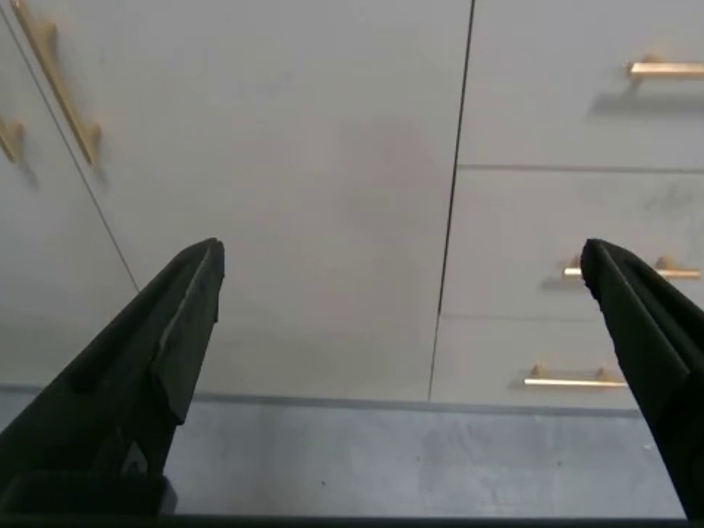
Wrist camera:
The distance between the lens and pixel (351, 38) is 15.1 inches.
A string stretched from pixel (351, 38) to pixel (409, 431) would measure 25.6 inches.
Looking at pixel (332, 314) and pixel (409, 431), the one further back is pixel (409, 431).
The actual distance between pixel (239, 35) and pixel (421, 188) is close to 8.5 inches.
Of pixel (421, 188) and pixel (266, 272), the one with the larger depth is pixel (266, 272).
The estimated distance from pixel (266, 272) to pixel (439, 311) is 9.1 inches.
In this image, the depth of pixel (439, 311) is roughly 25.1 inches.
